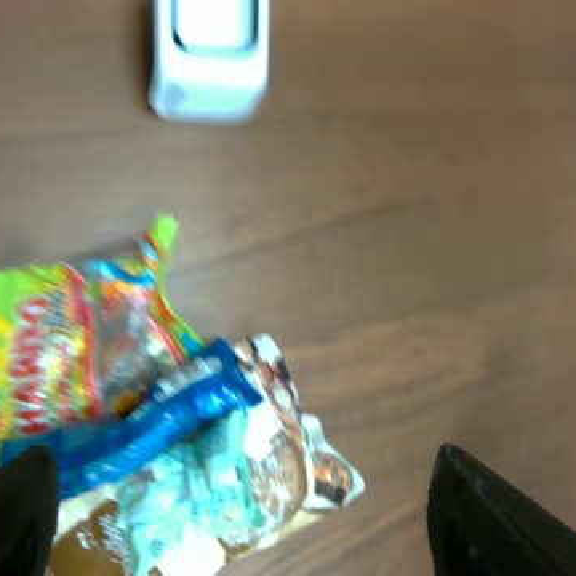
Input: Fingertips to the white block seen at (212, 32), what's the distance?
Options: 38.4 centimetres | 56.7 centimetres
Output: 38.4 centimetres
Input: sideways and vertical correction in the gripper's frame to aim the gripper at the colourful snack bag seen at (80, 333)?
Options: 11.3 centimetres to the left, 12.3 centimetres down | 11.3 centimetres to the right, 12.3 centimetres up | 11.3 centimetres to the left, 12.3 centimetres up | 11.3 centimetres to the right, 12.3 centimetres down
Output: 11.3 centimetres to the left, 12.3 centimetres down
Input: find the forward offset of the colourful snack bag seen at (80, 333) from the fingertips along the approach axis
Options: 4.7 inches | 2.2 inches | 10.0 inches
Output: 10.0 inches
